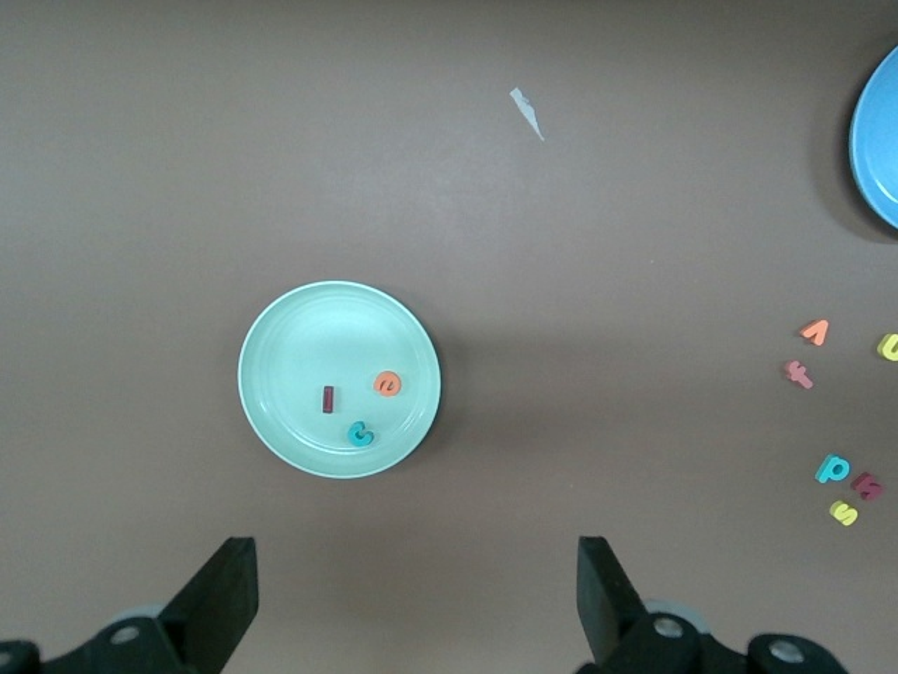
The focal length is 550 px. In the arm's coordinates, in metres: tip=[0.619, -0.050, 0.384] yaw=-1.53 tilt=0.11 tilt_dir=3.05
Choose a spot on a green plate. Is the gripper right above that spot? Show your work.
Green plate: at (334, 333)
Spot straight below the gripper: (448, 330)
Gap right in the picture ≈ -0.113 m
Gap up in the picture ≈ 0.000 m
Picture right, in the arm's axes = (cos(yaw), sin(yaw)) = (cos(-1.53), sin(-1.53)) = (0.041, -0.999)
Picture up, in the arm's axes = (-sin(yaw), cos(yaw)) = (0.999, 0.041)
Move = gap right × picture right + gap up × picture up = -0.113 × (0.041, -0.999) + 0.000 × (0.999, 0.041) = (-0.005, 0.113) m
New position = tip + move = (0.619, -0.050) + (-0.005, 0.113) = (0.614, 0.063) m
Length of the move = √((-0.005)² + 0.113²) = 0.113 m
Lined up (within 0.02 m)? 0.113 ≥ 0.02, so no
